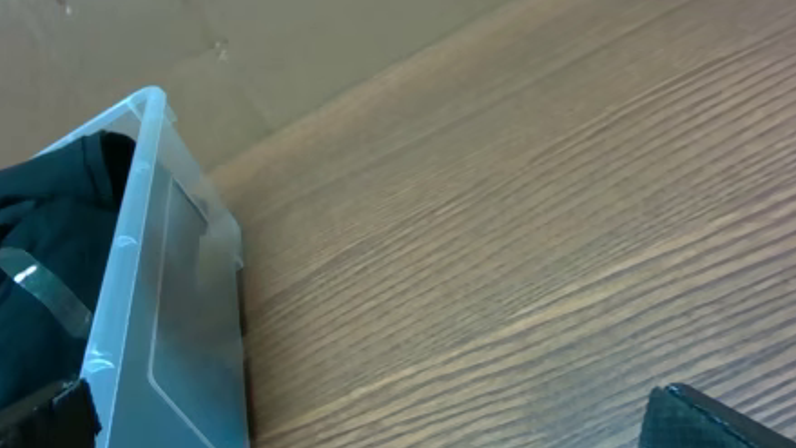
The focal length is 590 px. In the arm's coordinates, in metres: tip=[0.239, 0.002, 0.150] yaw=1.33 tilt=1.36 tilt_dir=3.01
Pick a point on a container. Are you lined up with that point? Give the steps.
Container: at (165, 352)
Where the gripper would land if it went straight down: below the picture
Offset right in the picture: about -0.135 m
Offset up in the picture: about 0.107 m
Picture right, in the arm's axes = (cos(yaw), sin(yaw)) = (cos(1.33), sin(1.33)) = (0.238, 0.971)
Picture up, in the arm's axes = (-sin(yaw), cos(yaw)) = (-0.971, 0.238)
Move = offset right * picture right + offset up * picture up = -0.135 * (0.238, 0.971) + 0.107 * (-0.971, 0.238) = (-0.136, -0.106) m
New position = tip + move = (0.239, 0.002) + (-0.136, -0.106) = (0.103, -0.104) m
Length of the move = sqrt((-0.136)^2 + (-0.106)^2) = 0.172 m
Lined up (within 0.02 m)? 0.172 >= 0.02, so no
